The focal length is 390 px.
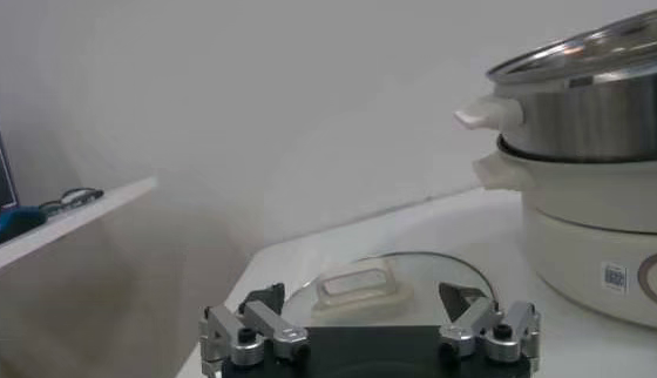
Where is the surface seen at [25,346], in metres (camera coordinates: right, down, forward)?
(-0.760, 0.396, 0.975)

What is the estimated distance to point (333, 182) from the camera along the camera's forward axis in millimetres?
741

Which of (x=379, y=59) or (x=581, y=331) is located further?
(x=379, y=59)

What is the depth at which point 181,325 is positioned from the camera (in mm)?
890

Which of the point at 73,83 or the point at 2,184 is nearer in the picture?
the point at 2,184

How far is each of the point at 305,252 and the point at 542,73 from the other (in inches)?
19.49

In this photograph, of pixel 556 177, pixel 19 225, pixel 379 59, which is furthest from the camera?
pixel 379 59

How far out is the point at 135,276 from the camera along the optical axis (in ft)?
2.844

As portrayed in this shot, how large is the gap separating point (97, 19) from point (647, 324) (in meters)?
0.889

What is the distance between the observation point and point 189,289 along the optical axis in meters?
0.857

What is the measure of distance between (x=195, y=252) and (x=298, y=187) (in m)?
0.276

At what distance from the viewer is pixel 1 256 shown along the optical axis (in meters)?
0.411

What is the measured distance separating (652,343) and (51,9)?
0.975 m

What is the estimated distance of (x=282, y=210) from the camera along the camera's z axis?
772 millimetres

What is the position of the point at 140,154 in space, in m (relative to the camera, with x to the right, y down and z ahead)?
(-0.374, -0.068, 0.779)

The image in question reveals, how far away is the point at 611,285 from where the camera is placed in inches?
11.48

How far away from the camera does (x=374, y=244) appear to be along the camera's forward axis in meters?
0.619

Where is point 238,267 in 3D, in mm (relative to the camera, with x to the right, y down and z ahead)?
(-191, 166, 823)

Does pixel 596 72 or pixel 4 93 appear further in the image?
pixel 4 93

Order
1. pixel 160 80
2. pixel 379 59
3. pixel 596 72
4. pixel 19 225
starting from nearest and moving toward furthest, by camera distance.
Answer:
1. pixel 596 72
2. pixel 19 225
3. pixel 379 59
4. pixel 160 80

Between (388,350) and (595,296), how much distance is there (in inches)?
9.92

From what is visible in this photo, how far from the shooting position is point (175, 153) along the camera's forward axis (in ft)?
2.518

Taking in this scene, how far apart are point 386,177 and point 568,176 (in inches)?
17.37
